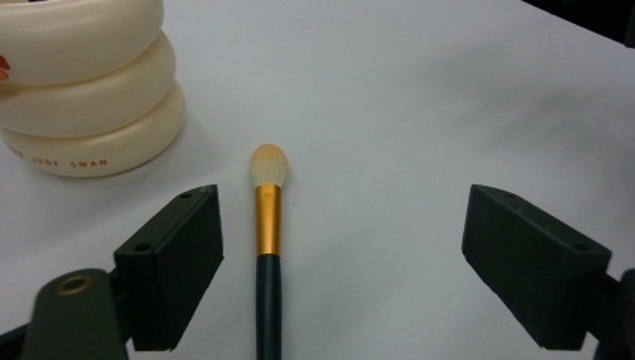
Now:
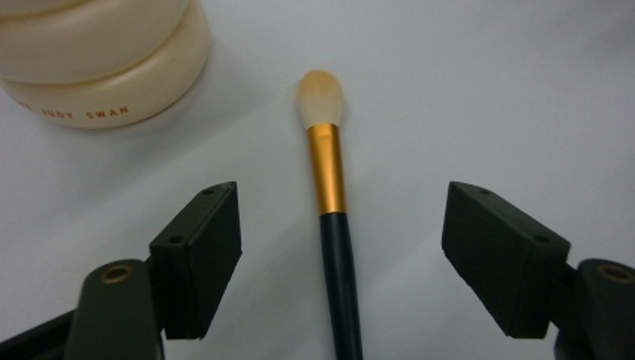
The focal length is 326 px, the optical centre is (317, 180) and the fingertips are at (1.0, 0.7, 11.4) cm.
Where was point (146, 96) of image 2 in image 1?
[124, 153]
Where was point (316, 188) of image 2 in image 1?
[257, 235]
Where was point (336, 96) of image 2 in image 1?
[281, 164]
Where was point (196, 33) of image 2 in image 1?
[175, 110]
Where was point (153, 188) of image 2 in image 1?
[114, 230]
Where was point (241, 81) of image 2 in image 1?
[206, 149]
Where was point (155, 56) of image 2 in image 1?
[137, 123]
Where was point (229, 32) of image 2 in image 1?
[203, 112]
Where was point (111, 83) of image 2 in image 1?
[97, 140]
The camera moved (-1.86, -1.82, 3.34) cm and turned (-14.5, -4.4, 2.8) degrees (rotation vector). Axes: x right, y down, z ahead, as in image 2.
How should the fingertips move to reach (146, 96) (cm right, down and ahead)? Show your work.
In image 1: (124, 153)
Lens distortion: small
Corrected for the turn = (124, 153) rotated by (14.5, 4.4, -2.8) degrees = (145, 79)
Parallax in y = 79 − 96 = -17 px
Pixels from centre = 79 − 180 = -101 px
Depth = (focal length × move down − pixels from centre × move ahead) ÷ parallax = (326 × (-1.82) − (-101) × 3.34) ÷ (-17) = (-593.32 − (-337.34)) ÷ (-17) = -255.98 ÷ (-17) = 15.1 cm
Right of the camera = (x − centre x) × depth ÷ focal length = (146 − 317) × 15.1 ÷ 326 = -7.9 cm
Down from the camera = (y − centre y) × depth ÷ focal length = (96 − 180) × 15.1 ÷ 326 = -3.9 cm
Offset = (right, down, depth) − fingertips = (-7.9, -3.9, 15.1) − (1.0, 0.7, 11.4) = (-8.9, -4.6, 3.7) cm
Is that point where the fingertips would close? no
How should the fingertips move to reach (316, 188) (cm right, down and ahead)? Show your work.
In image 1: (257, 235)
Lens distortion: small
Corrected for the turn = (257, 235) rotated by (14.5, 4.4, -2.8) degrees = (284, 154)
Parallax in y = 154 − 188 = -34 px
Pixels from centre = 154 − 180 = -26 px
Depth = (focal length × move down − pixels from centre × move ahead) ÷ parallax = (326 × (-1.82) − (-26) × 3.34) ÷ (-34) = (-593.32 − (-86.84)) ÷ (-34) = -506.48 ÷ (-34) = 14.9 cm
Right of the camera = (x − centre x) × depth ÷ focal length = (316 − 317) × 14.9 ÷ 326 = 0.0 cm
Down from the camera = (y − centre y) × depth ÷ focal length = (188 − 180) × 14.9 ÷ 326 = 0.4 cm
Offset = (right, down, depth) − fingertips = (0.0, 0.4, 14.9) − (1.0, 0.7, 11.4) = (-1.0, -0.3, 3.5) cm
Is that point where the fingertips would close? no
